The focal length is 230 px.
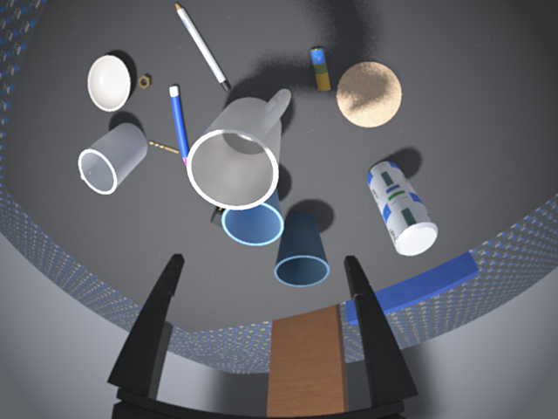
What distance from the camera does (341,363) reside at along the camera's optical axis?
1.248 m

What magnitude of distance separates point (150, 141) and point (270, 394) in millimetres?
1786

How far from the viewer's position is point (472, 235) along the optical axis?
0.400m

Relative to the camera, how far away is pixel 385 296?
1.233 metres

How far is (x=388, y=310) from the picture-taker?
1163 mm

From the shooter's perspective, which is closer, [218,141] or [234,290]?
[218,141]

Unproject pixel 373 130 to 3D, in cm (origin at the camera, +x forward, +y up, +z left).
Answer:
(27.5, 10.5, -12.5)

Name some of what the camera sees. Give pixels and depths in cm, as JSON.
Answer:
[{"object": "cup", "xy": [255, 222], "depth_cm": 33.4}, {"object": "mug", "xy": [239, 157], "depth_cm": 29.1}, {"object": "battery", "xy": [320, 69], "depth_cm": 21.8}, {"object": "plug", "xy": [218, 216], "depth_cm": 34.5}, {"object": "can", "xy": [401, 209], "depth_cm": 22.8}, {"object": "pen", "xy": [179, 122], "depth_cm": 26.6}]

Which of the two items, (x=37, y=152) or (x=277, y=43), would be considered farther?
(x=37, y=152)

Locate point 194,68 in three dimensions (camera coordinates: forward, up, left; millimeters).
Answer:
(230, 170, 102)

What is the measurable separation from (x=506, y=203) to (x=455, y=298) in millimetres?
2425

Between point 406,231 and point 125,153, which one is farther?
point 125,153

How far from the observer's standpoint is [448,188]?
324 millimetres

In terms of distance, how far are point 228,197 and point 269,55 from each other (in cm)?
16.8

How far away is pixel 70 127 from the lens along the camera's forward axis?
0.264 metres

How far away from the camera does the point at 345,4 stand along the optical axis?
0.574ft

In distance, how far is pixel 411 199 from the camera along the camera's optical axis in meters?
0.232

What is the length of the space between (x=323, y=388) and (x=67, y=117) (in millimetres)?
1744
